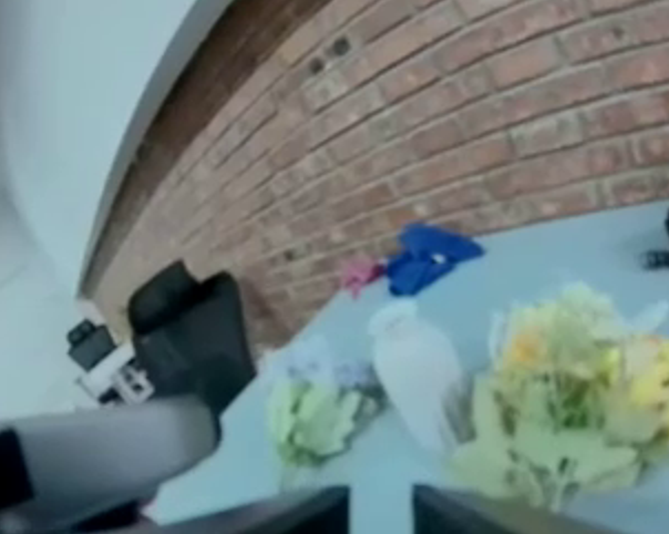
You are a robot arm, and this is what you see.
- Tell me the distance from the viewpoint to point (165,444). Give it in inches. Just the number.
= 3
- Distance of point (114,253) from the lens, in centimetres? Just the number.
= 206
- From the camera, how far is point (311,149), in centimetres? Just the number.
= 76
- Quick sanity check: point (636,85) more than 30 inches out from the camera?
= no
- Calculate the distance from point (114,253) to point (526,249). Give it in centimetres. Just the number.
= 237
